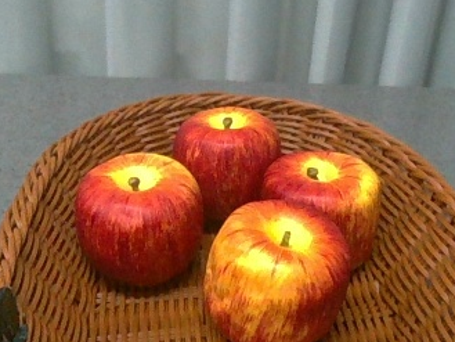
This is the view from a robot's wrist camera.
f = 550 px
The apples, the apple basket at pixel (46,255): which is nearer to the fingertips? Answer in JSON. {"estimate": "apples"}
